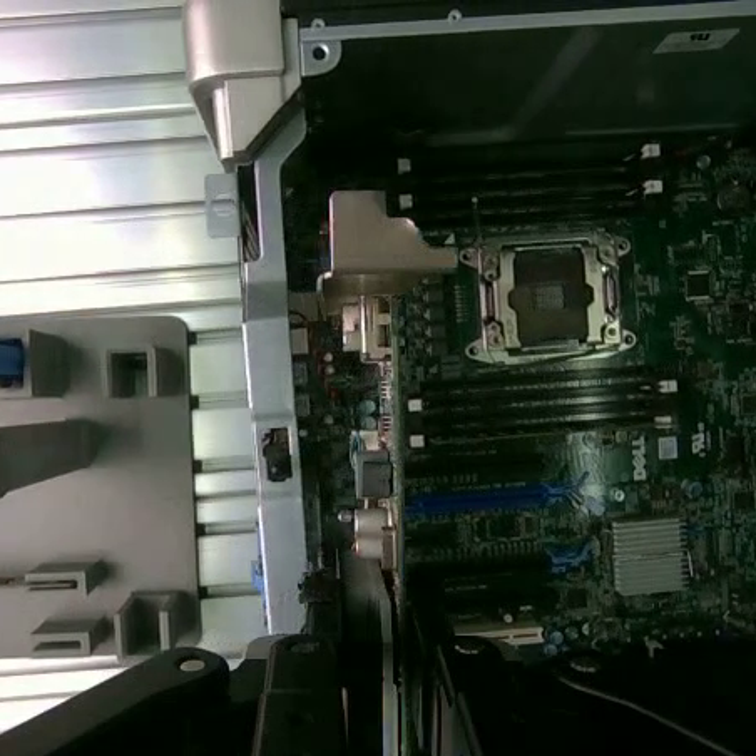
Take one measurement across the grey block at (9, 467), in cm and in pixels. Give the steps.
Physical size: about 2.8 cm
Edges: (6, 427), (12, 491)
Size in pixels = sqrt((12 - 6)^2 + (491 - 427)^2) = 64 px
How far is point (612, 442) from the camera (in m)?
0.394
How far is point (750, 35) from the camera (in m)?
0.278
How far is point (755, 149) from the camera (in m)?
0.391
